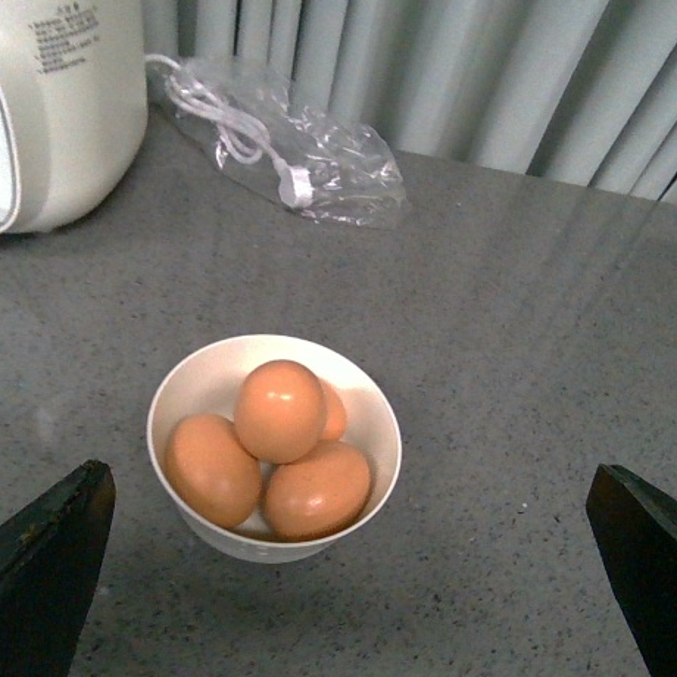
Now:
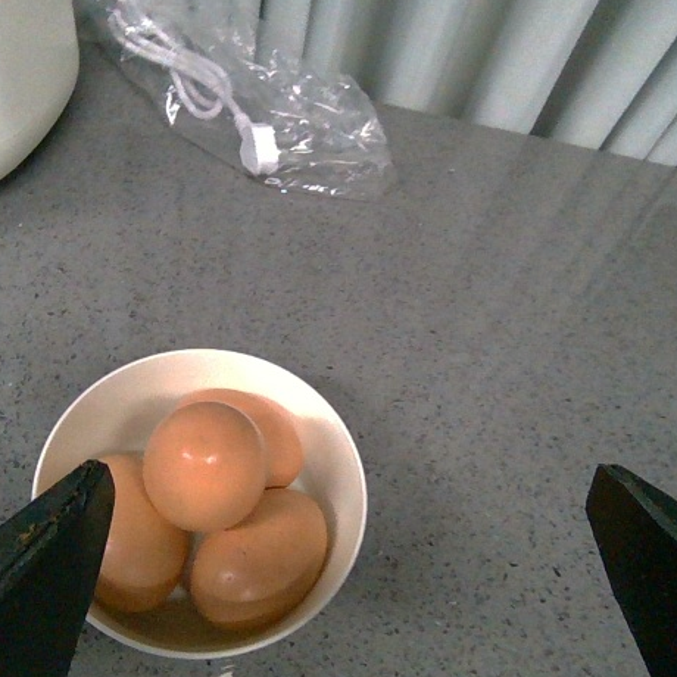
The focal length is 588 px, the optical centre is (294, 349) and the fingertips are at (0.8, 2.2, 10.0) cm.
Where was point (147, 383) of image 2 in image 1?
[223, 361]
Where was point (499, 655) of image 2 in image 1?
[511, 579]
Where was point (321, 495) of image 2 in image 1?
[364, 447]
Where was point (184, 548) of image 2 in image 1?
[260, 480]
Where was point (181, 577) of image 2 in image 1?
[258, 503]
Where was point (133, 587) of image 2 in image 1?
[223, 500]
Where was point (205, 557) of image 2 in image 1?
[277, 484]
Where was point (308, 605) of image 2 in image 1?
[358, 519]
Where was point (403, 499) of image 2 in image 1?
[428, 461]
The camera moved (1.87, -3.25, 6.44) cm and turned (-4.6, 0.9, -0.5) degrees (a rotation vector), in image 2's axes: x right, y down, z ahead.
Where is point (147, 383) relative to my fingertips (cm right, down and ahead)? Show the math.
Match in image 1: (223, 361)
Lens distortion: small
With the camera's turn undone = (223, 361) rotated by (4.6, -0.9, 0.5) degrees = (214, 313)
Parallax in y = 313 − 383 = -70 px
Pixels from centre = 313 − 349 = -36 px
Depth = (focal length × move down − pixels from centre × move ahead) ÷ parallax = (588 × (-3.25) − (-36) × 6.44) ÷ (-70) = (-1911 − (-231.84)) ÷ (-70) = -1679.16 ÷ (-70) = 24.0 cm
Right of the camera = (x − centre x) × depth ÷ focal length = (147 − 294) × 24.0 ÷ 588 = -6.0 cm
Down from the camera = (y − centre y) × depth ÷ focal length = (383 − 349) × 24.0 ÷ 588 = 1.4 cm
From the fingertips = (right, down, depth) − fingertips = (-6.0, 1.4, 24.0) − (0.8, 2.2, 10.0) = (-6.8, -0.8, 14.0) cm
Between the fingers? no
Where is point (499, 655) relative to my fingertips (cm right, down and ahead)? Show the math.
Match in image 1: (511, 579)
Lens distortion: small
With the camera's turn undone = (511, 579) rotated by (4.6, -0.9, 0.5) degrees = (493, 527)
Parallax in y = 527 − 655 = -128 px
Pixels from centre = 527 − 349 = 178 px
Depth = (focal length × move down − pixels from centre × move ahead) ÷ parallax = (588 × (-3.25) − 178 × 6.44) ÷ (-128) = (-1911 − 1146.32) ÷ (-128) = -3057.32 ÷ (-128) = 23.9 cm
Right of the camera ≈ 8.4 cm
Down from the camera ≈ 12.6 cm
From the fingertips = (right, down, depth) − fingertips = (8.4, 12.6, 23.9) − (0.8, 2.2, 10.0) = (7.6, 10.4, 13.9) cm
Between the fingers? no
